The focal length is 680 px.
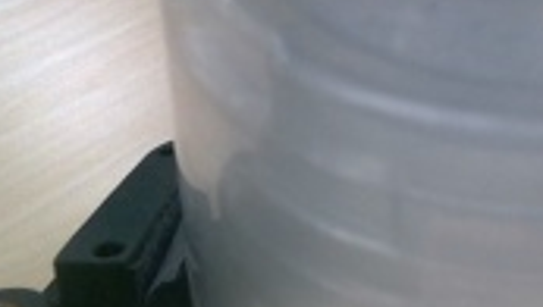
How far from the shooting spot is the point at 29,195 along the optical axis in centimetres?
28.9

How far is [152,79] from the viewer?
0.34 meters

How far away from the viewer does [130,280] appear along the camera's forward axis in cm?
7.1

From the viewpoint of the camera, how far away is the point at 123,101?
32.7 centimetres

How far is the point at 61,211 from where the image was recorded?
0.922 ft

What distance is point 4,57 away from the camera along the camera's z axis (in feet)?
1.17

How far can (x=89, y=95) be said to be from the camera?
33.2cm

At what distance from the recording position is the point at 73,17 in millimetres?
381
